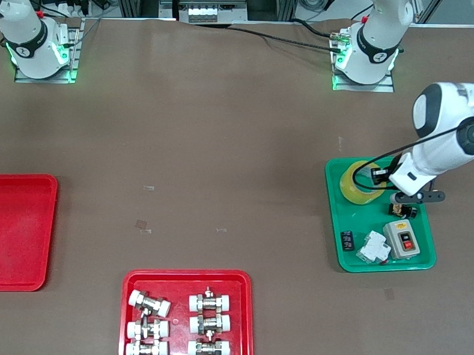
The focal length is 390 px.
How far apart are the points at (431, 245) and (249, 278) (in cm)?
50.4
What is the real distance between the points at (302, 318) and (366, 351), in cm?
17.4
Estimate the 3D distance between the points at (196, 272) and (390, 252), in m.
0.524
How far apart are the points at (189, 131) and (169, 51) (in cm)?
30.3
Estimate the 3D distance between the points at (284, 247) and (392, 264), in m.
0.289
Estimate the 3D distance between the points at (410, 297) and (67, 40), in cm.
130.9
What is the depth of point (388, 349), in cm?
100.0
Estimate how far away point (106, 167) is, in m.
1.174
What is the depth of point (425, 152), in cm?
80.0
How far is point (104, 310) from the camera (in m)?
1.033
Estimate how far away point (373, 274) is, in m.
1.058
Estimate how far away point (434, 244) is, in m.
1.071
